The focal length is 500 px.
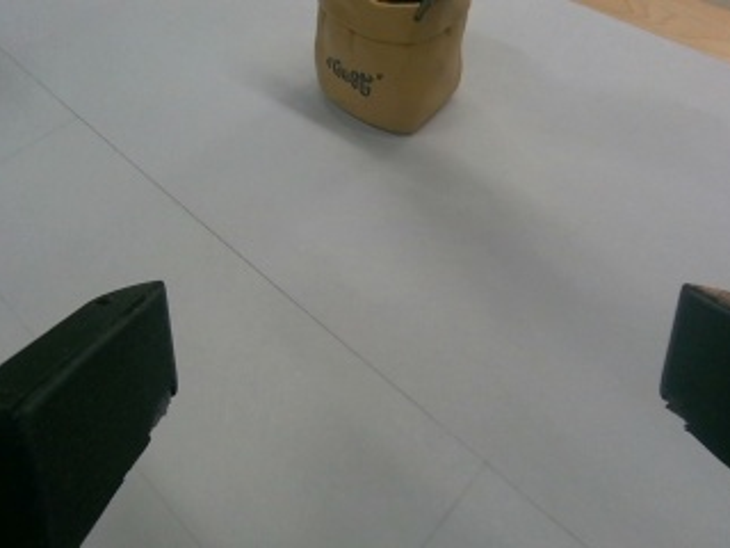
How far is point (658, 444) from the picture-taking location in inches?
7.56

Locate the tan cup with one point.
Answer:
[386, 62]

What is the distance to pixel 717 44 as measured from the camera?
35.5 centimetres

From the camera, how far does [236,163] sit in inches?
11.07

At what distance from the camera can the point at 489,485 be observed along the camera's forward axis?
0.613 ft

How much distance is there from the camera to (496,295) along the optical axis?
0.23m

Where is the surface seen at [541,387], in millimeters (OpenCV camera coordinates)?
(74, 47, 206)

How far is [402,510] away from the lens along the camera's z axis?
184 millimetres

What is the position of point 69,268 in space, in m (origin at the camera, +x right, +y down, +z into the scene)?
(-0.147, -0.003, 0.247)

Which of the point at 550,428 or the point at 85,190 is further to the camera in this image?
the point at 85,190

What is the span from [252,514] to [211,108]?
23.4 cm

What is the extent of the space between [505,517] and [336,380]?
3.28 inches

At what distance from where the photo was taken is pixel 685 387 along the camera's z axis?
3.36 inches

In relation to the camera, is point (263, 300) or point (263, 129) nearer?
point (263, 300)

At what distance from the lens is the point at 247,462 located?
7.67 inches

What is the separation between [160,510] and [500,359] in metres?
0.15

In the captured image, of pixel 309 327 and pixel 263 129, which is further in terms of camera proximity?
pixel 263 129

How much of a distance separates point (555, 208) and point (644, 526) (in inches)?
5.81
